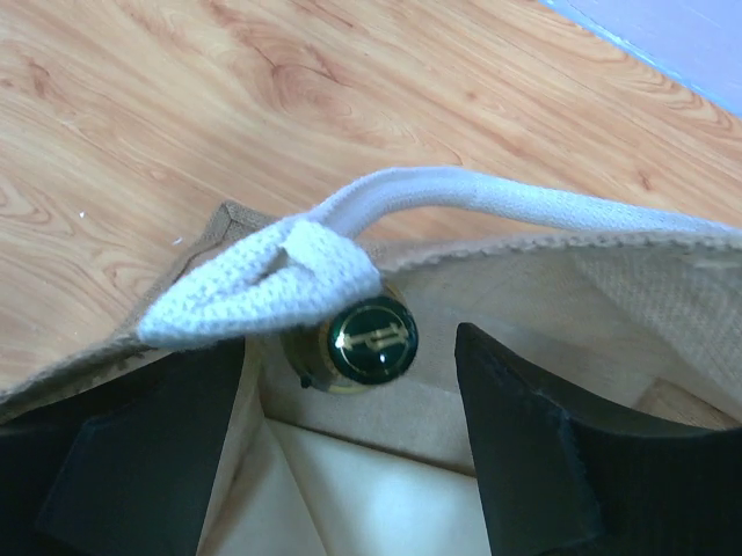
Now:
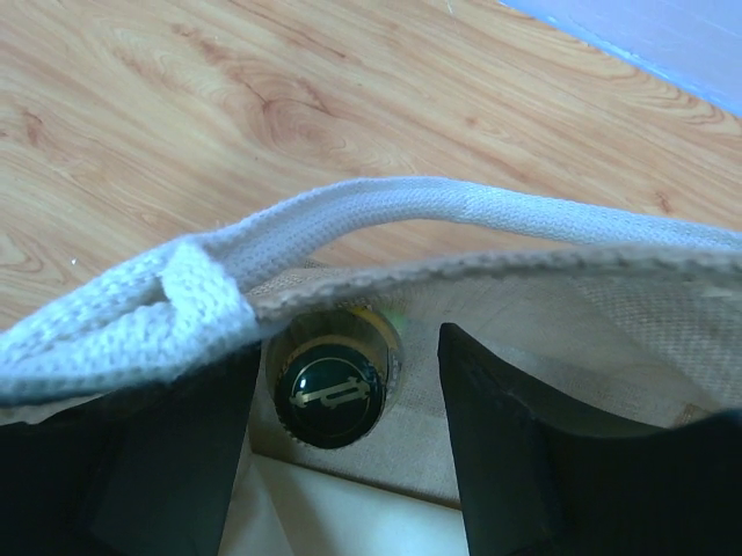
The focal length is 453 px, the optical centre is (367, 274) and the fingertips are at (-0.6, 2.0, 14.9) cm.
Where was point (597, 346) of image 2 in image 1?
[583, 321]
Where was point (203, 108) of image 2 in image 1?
[212, 68]
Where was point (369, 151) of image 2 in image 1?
[373, 119]
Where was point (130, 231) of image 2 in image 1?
[139, 186]
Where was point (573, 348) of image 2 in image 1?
[560, 322]
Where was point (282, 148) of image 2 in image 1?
[290, 112]
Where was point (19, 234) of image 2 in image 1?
[26, 186]
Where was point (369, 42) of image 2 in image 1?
[376, 13]
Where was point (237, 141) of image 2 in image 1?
[245, 103]
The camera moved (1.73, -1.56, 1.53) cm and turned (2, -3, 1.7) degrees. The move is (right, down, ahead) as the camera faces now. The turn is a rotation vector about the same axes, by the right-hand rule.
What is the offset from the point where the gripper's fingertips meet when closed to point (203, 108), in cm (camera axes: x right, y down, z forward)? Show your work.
Same point in image 1: (212, 68)
Lens distortion: small
Without the rotation = (212, 68) rotated by (-2, 3, -1.7) degrees = (235, 94)
Shift in x = 235 - 203 = 32 px
Pixels from centre = 235 - 367 = -132 px
Depth = (focal length * move right - pixels from centre * move ahead) / shift = (453 * 1.73 - (-132) * 1.53) / 32 = (783.69 - (-201.96)) / 32 = 985.65 / 32 = 30.8 cm
Right of the camera ~ -11.3 cm
Down from the camera ~ -11.5 cm
From the fingertips = (right, down, depth) - fingertips = (-11.3, -11.5, 30.8) - (-0.6, 2.0, 14.9) = (-10.7, -13.5, 15.9) cm
Would the fingertips close on that exact spot? no
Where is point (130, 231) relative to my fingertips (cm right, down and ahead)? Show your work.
Same point in image 1: (139, 186)
Lens distortion: small
Without the rotation = (139, 186) rotated by (-2, 3, -1.7) degrees = (167, 210)
Shift in x = 167 - 130 = 37 px
Pixels from centre = 167 - 367 = -200 px
Depth = (focal length * move right - pixels from centre * move ahead) / shift = (453 * 1.73 - (-200) * 1.53) / 37 = (783.69 - (-306)) / 37 = 1089.69 / 37 = 29.5 cm
Right of the camera ~ -15.6 cm
Down from the camera ~ -2.9 cm
From the fingertips = (right, down, depth) - fingertips = (-15.6, -2.9, 29.5) - (-0.6, 2.0, 14.9) = (-15.0, -4.9, 14.6) cm
Would the fingertips close on that exact spot? no
